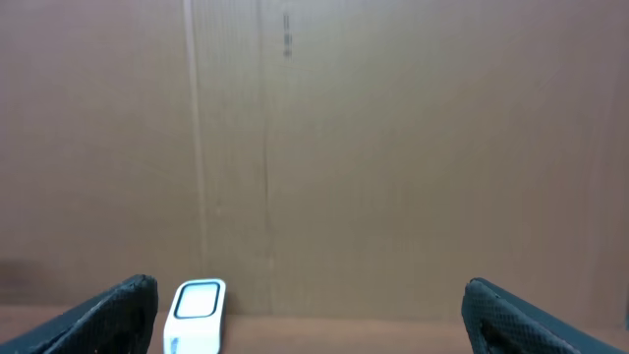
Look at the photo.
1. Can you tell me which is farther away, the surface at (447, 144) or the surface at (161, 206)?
The surface at (161, 206)
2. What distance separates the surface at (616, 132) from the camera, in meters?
Approximately 0.538 meters
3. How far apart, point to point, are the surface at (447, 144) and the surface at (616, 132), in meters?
Approximately 0.276 meters
